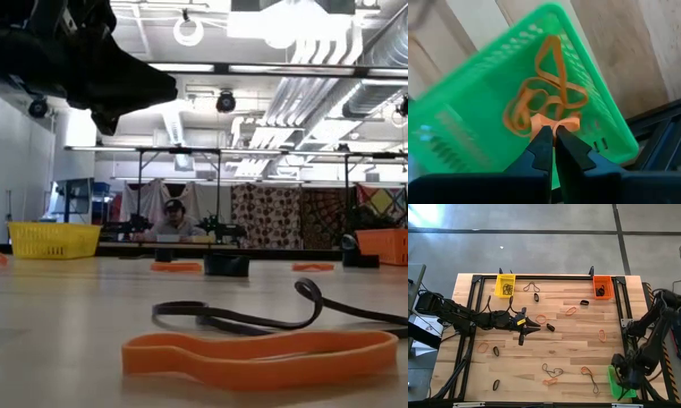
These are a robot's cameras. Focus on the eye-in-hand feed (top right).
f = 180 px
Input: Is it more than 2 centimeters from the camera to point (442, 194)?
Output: Yes
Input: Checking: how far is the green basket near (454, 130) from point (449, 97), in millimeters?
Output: 33 millimeters
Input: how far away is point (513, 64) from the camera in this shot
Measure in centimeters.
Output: 16.0 centimeters
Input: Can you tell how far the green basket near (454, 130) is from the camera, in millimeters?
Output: 178 millimeters
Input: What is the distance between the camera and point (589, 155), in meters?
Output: 0.069 meters
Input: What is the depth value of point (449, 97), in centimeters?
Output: 17.4 centimeters
